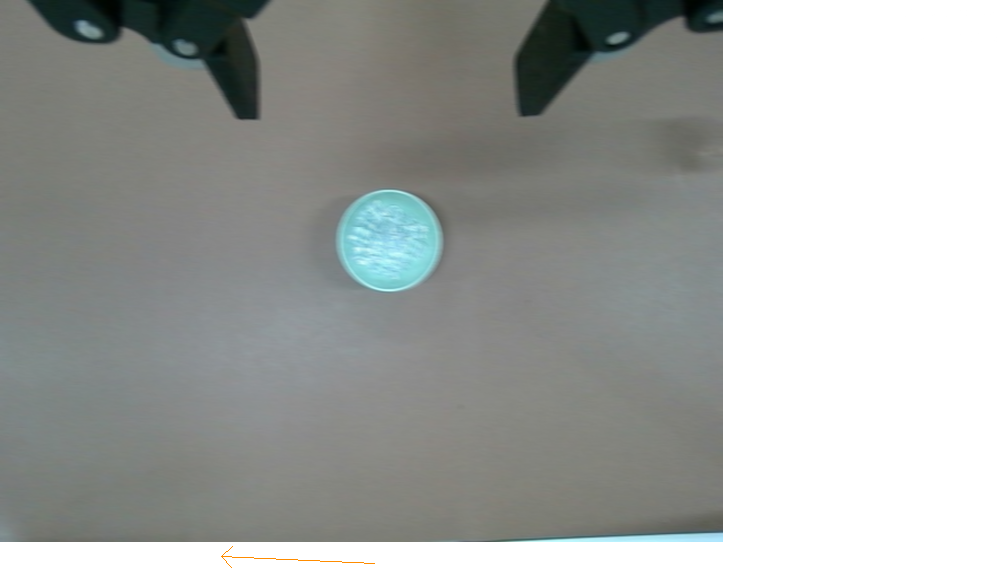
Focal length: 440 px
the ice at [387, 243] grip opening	10 cm
